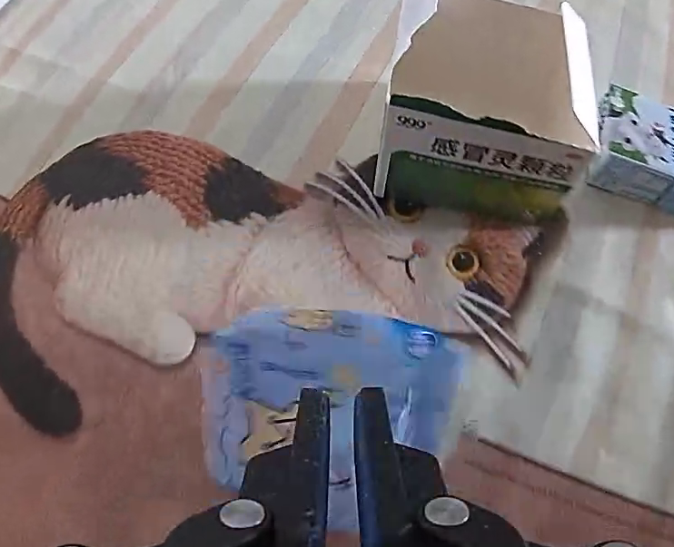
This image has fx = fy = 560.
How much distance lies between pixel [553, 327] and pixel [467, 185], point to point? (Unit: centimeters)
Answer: 8.0 cm
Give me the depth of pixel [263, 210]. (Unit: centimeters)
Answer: 27.1 cm
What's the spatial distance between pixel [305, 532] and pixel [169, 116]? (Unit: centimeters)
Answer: 26.6 cm
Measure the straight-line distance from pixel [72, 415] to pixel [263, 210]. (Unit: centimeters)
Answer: 13.7 cm
